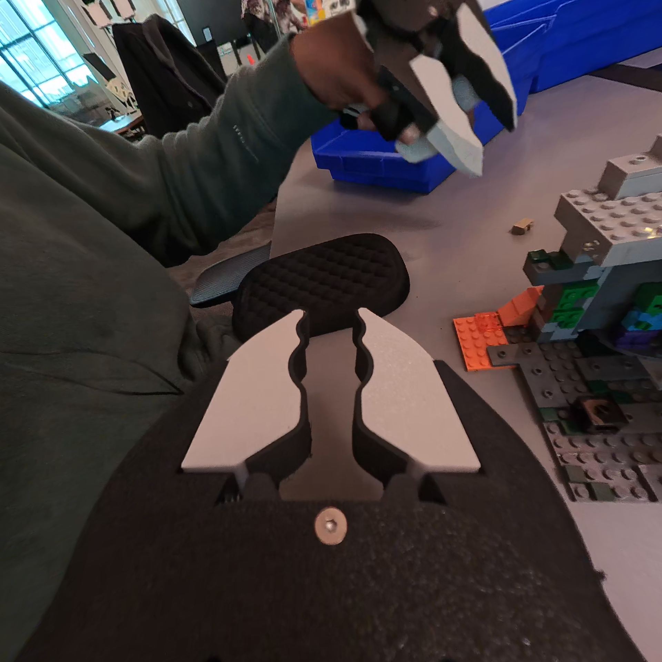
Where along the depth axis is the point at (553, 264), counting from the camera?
15.0 cm.
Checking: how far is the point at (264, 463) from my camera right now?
6.6 cm.
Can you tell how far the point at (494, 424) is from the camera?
7.2 cm.
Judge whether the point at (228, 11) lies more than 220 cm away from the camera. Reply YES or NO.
YES.
